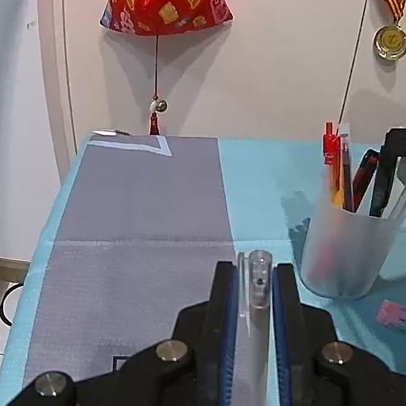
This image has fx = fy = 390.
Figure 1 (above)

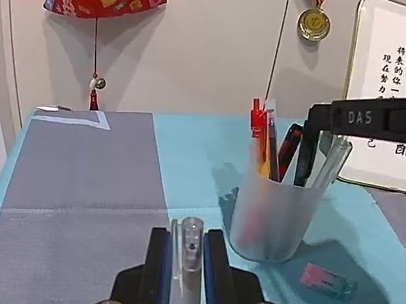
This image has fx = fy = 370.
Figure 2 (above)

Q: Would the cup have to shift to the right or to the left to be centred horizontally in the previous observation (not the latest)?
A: left
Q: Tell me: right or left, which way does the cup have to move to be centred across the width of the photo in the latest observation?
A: left
